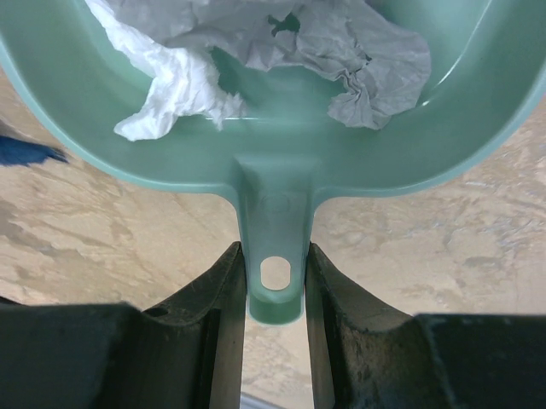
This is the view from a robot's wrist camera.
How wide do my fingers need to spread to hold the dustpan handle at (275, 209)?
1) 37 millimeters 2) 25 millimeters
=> 2
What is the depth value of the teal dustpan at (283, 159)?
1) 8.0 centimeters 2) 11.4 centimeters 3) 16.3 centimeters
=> 2
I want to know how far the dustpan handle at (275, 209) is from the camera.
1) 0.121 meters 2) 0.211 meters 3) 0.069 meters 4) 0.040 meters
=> 1
